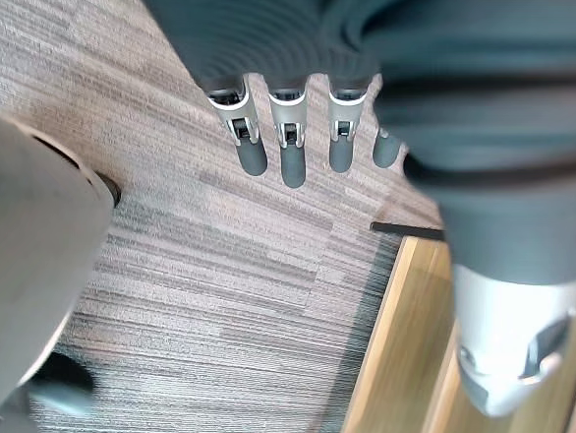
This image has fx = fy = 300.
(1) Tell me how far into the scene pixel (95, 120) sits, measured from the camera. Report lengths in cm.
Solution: 48.2 cm
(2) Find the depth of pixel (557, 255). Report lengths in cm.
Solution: 5.7 cm
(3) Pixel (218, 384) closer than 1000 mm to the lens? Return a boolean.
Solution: true
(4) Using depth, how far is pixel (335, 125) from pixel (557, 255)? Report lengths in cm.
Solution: 11.6 cm
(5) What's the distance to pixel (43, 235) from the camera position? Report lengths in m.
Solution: 0.180 m
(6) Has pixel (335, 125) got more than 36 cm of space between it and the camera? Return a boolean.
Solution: false
